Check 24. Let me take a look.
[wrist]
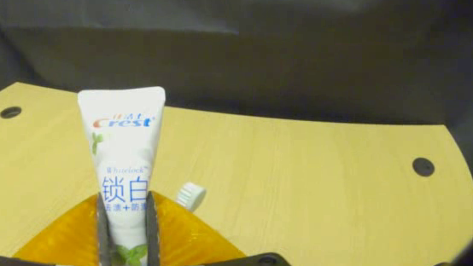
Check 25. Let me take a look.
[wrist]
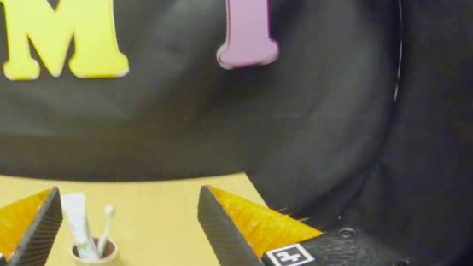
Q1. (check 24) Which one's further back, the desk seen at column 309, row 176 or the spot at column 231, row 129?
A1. Farther: the spot at column 231, row 129

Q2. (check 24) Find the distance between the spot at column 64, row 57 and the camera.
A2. It's roughly 56.7 centimeters from the lens.

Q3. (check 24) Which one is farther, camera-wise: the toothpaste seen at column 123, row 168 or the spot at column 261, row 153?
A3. The more distant is the spot at column 261, row 153.

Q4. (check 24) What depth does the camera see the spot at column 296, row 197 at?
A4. Roughly 34.7 centimeters.

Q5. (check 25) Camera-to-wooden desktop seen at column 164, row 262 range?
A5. The camera is 48.9 centimeters from the wooden desktop seen at column 164, row 262.

